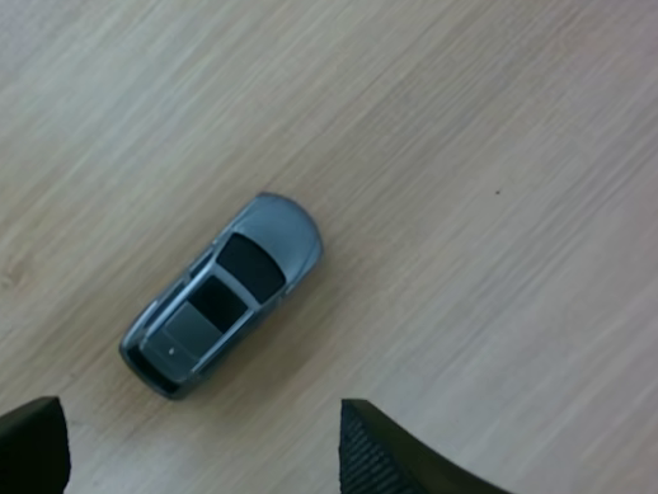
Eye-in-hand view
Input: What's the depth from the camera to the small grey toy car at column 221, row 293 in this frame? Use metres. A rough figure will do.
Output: roughly 0.13 metres
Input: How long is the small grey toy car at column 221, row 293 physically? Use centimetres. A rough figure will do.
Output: roughly 6 centimetres
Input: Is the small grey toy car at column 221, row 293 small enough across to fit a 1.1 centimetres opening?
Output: no
